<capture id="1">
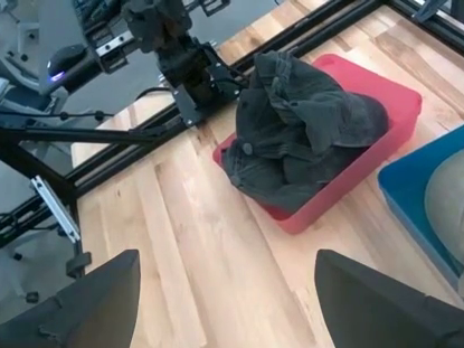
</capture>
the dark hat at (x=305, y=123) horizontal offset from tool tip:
right by 4.8 in
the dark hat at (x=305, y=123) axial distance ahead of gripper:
13.9 in
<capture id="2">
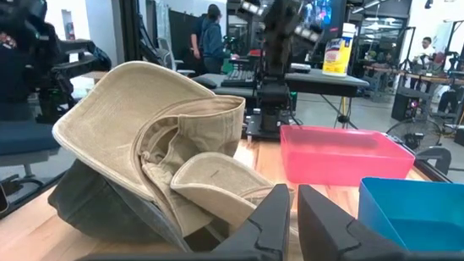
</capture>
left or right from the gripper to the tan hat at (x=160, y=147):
left
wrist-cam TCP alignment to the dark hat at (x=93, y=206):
left by 8.5 in, down by 4.6 in
